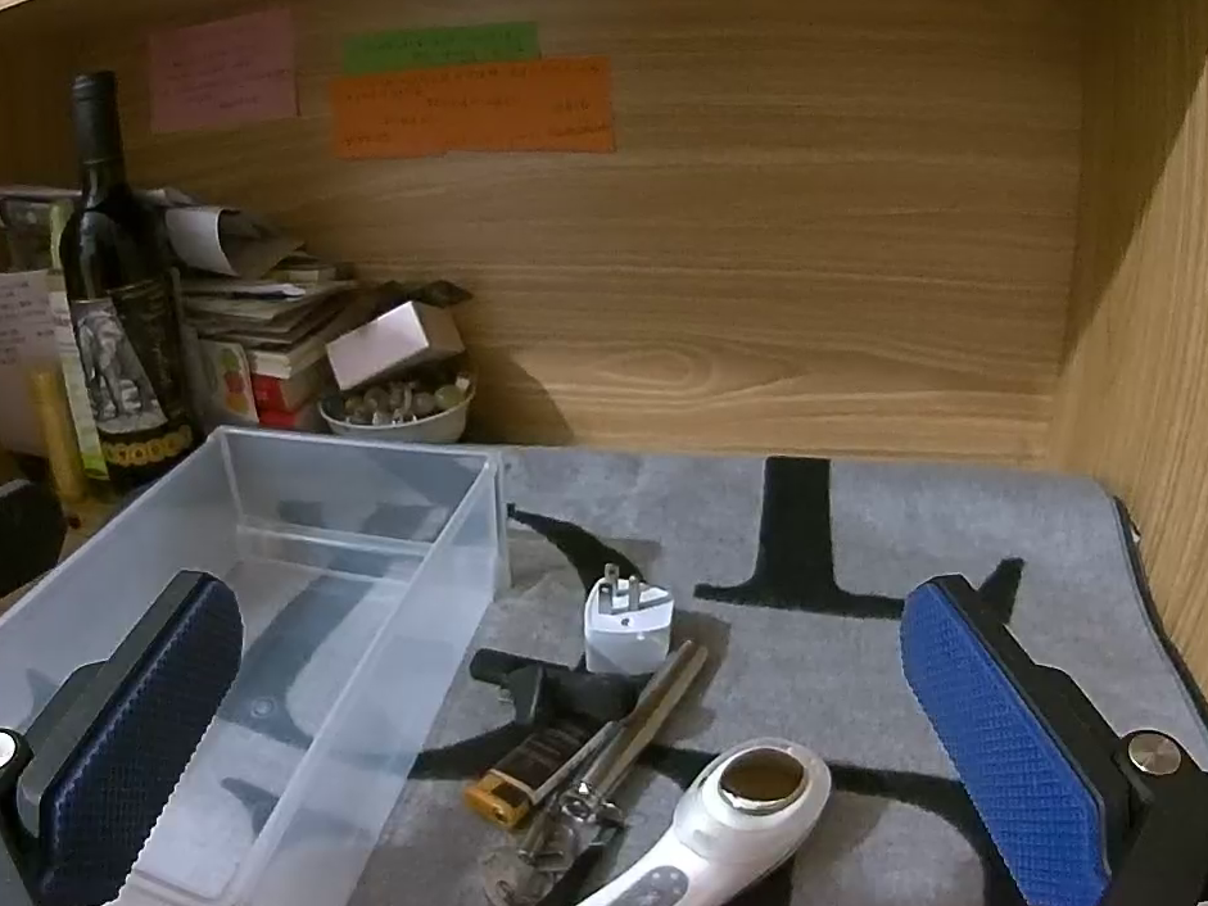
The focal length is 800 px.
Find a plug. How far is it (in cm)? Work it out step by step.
Pixel: (624, 625)
Edges: (584, 617), (671, 624)
Span in the image = √((671 − 584)² + (624 − 617)²) = 87 px
True span ≈ 3.8 cm
Depth = focal length × true span / span in the image = 800 × 3.8 / 87 = 34.9 cm
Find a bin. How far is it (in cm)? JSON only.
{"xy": [384, 670], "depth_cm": 24.8}
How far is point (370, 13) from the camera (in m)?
0.515
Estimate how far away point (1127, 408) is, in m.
0.367
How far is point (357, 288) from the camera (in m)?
0.568
